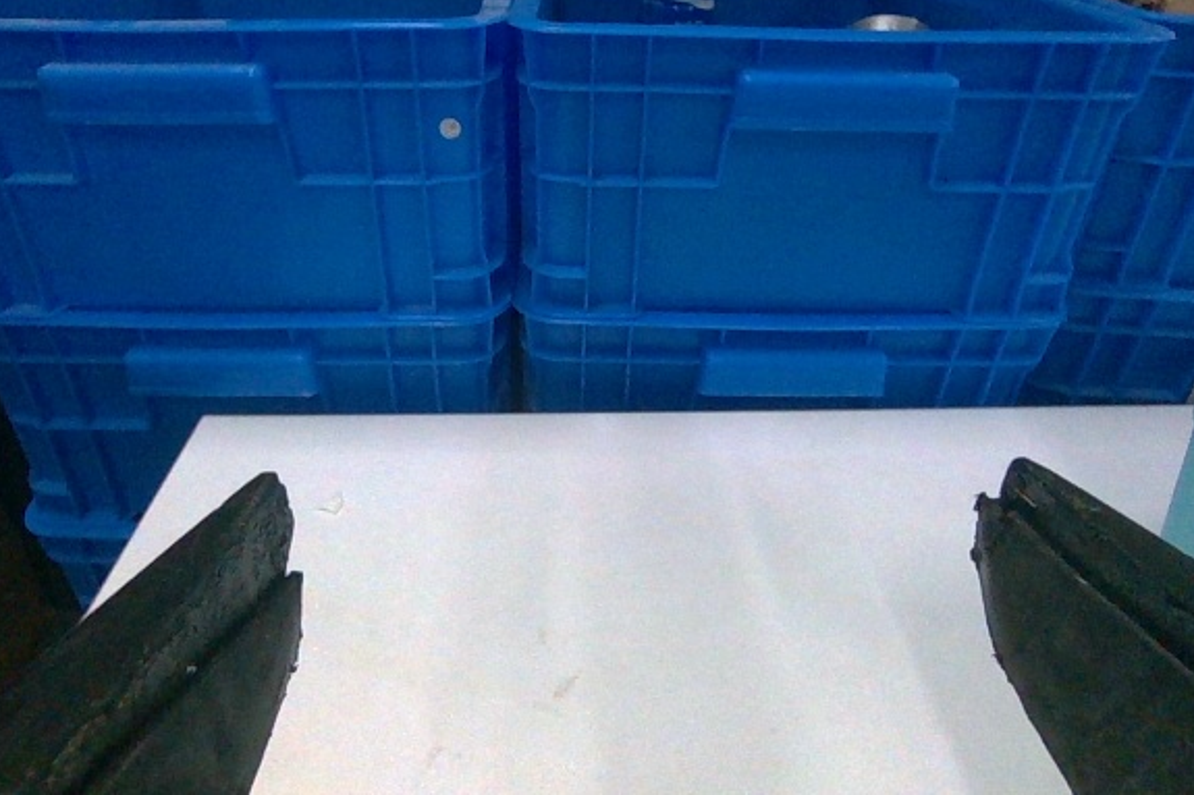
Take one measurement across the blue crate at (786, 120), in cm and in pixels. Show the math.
Actual size ≈ 29.8 cm
Opposite edges: (523, 118), (1119, 124)
Size in pixels = √((1119 - 523)² + (124 - 118)²) = 596 px
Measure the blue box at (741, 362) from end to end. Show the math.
Actual size ≈ 29.8 cm
Opposite edges: (524, 362), (1037, 362)
Size in pixels = 1037 - 524 = 513 px
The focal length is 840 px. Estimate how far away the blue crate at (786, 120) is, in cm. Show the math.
Depth = focal length × actual size / size in pixels = 840 × 29.8 / 596 = 42.0 cm
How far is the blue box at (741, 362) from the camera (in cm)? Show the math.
Depth = focal length × actual size / size in pixels = 840 × 29.8 / 513 = 48.8 cm
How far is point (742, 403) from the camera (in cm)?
49.4
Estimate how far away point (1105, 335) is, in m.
0.515
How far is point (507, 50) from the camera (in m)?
0.408
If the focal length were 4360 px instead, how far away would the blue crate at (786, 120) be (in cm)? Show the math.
Depth = focal length × actual size / size in pixels = 4360 × 29.8 / 596 = 218.0 cm
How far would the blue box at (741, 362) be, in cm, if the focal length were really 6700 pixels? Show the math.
Depth = focal length × actual size / size in pixels = 6700 × 29.8 / 513 = 389.2 cm
